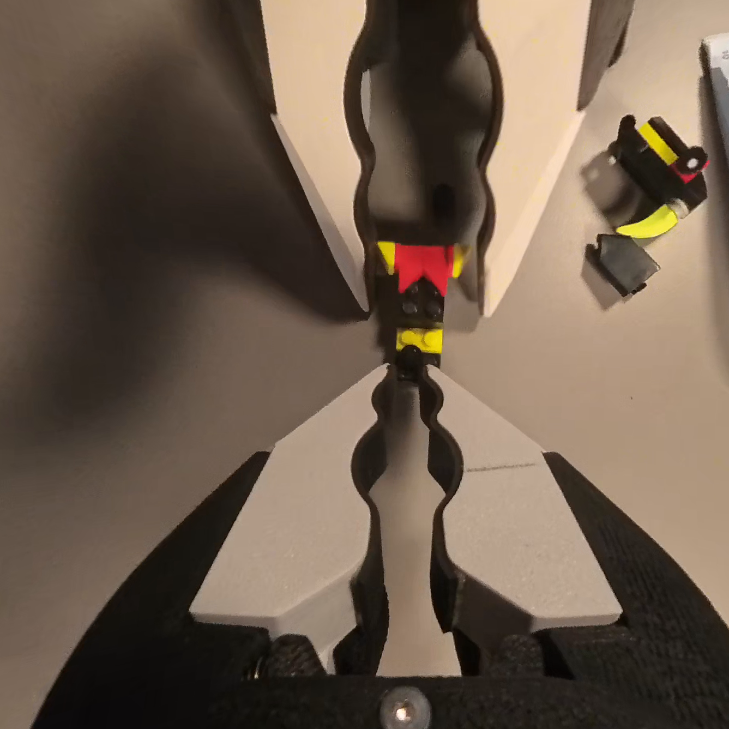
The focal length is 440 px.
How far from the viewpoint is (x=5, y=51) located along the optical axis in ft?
0.63

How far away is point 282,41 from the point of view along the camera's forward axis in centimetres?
11.7

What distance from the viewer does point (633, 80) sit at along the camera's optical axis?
0.16 m

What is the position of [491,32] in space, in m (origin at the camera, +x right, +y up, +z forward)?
(0.030, 0.074, 0.107)

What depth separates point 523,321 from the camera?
160 millimetres

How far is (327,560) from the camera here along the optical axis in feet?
0.23

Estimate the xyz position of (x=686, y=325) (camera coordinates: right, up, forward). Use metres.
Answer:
(0.121, 0.013, 0.153)

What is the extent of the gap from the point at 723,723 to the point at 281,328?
15.5 cm

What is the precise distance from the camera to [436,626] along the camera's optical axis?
6.00 inches

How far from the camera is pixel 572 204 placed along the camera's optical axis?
16.2 cm

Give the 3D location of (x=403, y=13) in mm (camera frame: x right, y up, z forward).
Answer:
(17, 126, 176)

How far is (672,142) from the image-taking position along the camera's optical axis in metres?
0.14

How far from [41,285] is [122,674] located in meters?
0.17

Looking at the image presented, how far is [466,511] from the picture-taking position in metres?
0.08
